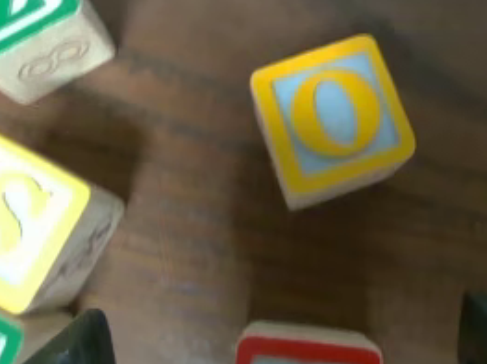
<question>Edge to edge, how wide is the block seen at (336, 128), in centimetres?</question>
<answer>I'd say 3 centimetres.</answer>
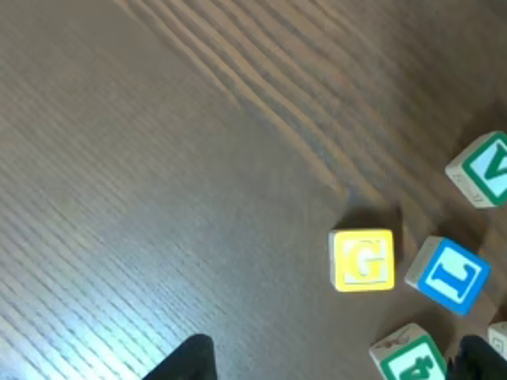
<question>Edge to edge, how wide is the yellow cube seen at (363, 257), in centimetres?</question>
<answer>I'd say 3 centimetres.</answer>
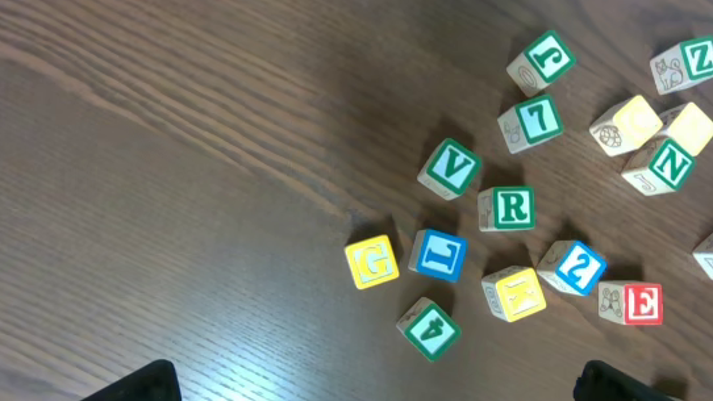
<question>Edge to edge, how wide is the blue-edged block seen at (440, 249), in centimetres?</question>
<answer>I'd say 3 centimetres.</answer>
